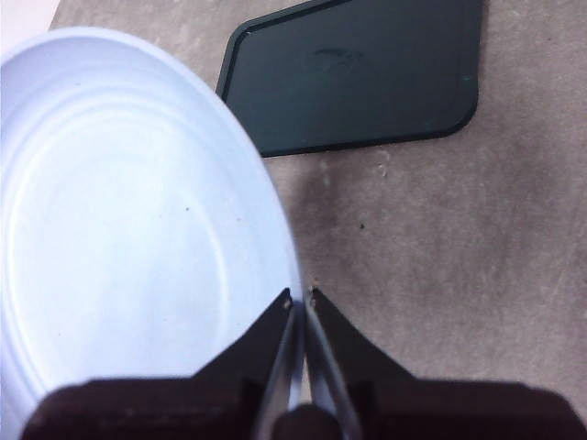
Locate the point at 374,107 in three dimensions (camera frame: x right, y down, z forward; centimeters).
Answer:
(6.0, -9.1, 33.8)

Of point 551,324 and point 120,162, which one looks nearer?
point 120,162

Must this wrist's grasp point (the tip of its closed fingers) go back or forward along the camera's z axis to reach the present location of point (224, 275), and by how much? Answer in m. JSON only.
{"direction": "forward", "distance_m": 0.040}

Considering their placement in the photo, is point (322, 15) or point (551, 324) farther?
point (322, 15)

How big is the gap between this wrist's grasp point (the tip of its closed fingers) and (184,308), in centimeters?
7.0

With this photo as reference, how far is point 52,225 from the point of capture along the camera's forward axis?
0.627 feet

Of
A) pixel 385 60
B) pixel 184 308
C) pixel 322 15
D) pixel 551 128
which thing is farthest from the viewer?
pixel 322 15

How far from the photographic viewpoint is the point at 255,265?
0.504ft

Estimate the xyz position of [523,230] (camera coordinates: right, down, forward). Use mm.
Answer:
(135, 7, 253)

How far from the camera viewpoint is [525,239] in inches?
9.88

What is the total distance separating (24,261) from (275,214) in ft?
0.464

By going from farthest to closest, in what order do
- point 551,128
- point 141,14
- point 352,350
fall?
point 141,14
point 551,128
point 352,350

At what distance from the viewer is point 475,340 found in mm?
249

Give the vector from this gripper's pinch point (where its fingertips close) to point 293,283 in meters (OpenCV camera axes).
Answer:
(-0.003, -0.010, 0.001)

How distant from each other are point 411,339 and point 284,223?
181 millimetres

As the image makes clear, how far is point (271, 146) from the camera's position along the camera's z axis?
38.5cm

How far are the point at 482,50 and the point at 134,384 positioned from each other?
1.071 ft

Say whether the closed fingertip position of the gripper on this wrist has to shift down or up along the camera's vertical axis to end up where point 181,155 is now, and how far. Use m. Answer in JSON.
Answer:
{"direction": "up", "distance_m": 0.055}

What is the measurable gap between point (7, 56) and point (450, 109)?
0.260 meters

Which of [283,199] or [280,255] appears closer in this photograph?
[280,255]

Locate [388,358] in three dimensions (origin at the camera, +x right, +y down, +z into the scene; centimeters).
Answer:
(1.9, 3.0, 8.8)

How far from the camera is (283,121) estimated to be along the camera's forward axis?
1.281 feet

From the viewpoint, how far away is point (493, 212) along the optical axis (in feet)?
0.872

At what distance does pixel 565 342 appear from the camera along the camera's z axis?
22.5 centimetres

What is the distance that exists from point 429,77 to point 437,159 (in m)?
0.068

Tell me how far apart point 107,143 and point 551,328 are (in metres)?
0.246

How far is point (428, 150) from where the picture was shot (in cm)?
30.3
